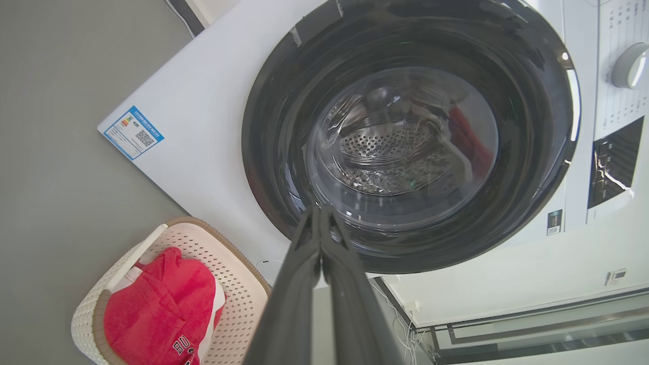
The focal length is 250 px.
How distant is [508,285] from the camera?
1.33 metres

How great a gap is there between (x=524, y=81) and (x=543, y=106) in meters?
0.05

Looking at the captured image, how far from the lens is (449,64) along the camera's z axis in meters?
0.30

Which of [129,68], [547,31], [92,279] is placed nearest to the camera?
[547,31]

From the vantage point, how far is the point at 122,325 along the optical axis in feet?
1.06

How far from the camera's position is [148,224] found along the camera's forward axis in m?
0.48

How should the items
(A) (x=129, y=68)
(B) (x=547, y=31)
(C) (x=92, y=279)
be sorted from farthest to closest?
(A) (x=129, y=68) → (C) (x=92, y=279) → (B) (x=547, y=31)

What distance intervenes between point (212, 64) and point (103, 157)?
30.8 centimetres

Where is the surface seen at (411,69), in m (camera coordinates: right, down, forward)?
(0.117, -0.140, 0.314)

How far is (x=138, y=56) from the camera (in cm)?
59.2

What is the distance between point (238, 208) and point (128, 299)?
8.79 inches

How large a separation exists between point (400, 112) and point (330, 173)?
0.16 meters

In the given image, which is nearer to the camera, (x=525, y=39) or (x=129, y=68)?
(x=525, y=39)

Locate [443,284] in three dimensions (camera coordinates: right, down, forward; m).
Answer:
(0.679, 0.601, 1.336)

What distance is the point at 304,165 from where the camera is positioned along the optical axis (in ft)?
1.37

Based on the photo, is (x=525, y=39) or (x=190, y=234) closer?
(x=525, y=39)

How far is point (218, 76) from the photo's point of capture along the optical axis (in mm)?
346

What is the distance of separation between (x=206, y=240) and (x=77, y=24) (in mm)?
543

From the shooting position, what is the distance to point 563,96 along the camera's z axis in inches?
11.35

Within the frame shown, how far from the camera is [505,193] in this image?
1.271 feet

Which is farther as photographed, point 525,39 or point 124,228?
point 124,228

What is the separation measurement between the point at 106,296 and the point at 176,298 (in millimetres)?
144

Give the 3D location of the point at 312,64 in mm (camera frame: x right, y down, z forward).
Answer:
(-12, -140, 301)
